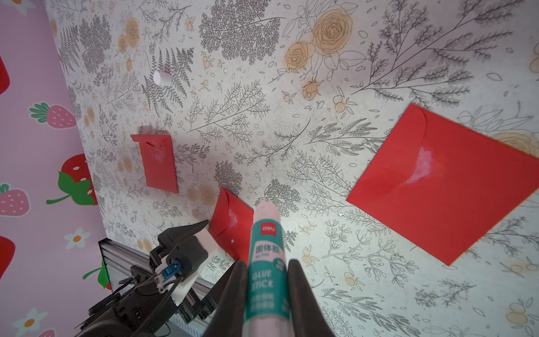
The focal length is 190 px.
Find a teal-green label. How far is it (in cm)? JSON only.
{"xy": [268, 287], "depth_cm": 7.5}
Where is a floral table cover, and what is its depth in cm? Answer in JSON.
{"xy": [298, 80], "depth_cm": 22.6}
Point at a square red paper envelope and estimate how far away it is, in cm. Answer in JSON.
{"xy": [444, 180], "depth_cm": 17.7}
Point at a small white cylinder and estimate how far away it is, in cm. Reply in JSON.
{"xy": [161, 77], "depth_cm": 31.9}
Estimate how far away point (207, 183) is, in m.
0.339
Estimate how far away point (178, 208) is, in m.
0.398
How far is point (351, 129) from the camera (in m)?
0.208
